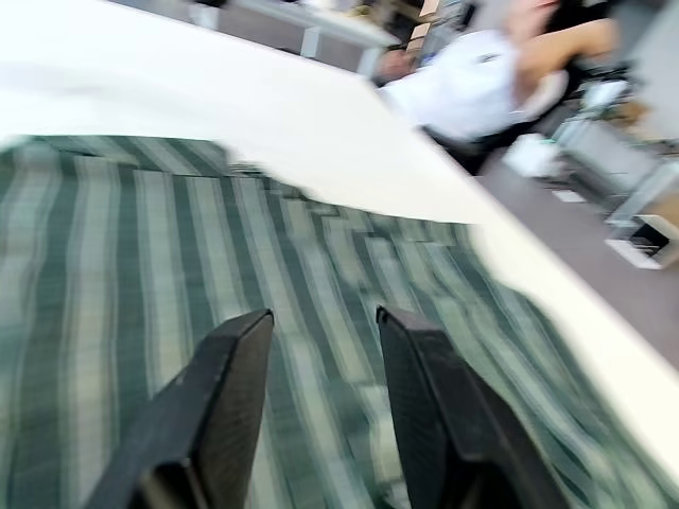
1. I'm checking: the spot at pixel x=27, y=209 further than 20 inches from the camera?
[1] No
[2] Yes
1
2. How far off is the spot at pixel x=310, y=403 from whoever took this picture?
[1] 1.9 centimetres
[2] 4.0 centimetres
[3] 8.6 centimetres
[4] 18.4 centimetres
4
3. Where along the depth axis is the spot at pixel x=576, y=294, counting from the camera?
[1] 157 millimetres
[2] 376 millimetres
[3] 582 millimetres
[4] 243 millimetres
2
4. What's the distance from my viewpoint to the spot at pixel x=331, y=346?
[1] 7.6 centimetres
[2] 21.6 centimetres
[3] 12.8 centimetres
2
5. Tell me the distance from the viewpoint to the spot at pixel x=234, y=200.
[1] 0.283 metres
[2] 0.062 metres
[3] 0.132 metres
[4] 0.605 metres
1
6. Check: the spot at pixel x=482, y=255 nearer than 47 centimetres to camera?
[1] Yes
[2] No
1
